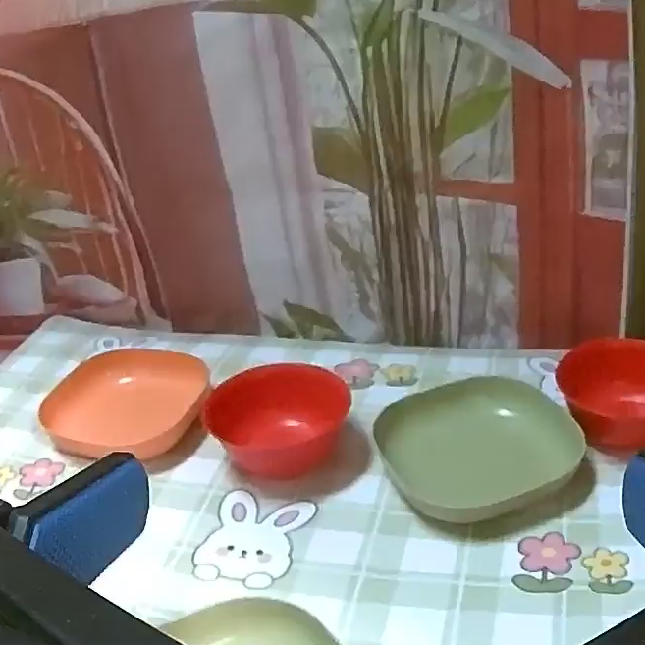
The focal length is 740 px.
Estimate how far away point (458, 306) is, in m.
0.76
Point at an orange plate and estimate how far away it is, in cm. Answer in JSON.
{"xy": [133, 398], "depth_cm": 67.0}
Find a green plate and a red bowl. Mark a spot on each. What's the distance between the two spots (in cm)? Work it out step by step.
Green plate: pixel (470, 451), depth ≈ 57.0 cm
Red bowl: pixel (274, 420), depth ≈ 60.9 cm
Gap across the image ≈ 16.1 cm
Depth gap = 60.9 - 57.0 = 3.9 cm
Total distance = sqrt(gap across the image^2 + depth gap^2) = sqrt(16.1^2 + 3.9^2) = 16.6 cm
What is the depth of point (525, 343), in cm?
76.3
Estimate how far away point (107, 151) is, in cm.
72.5
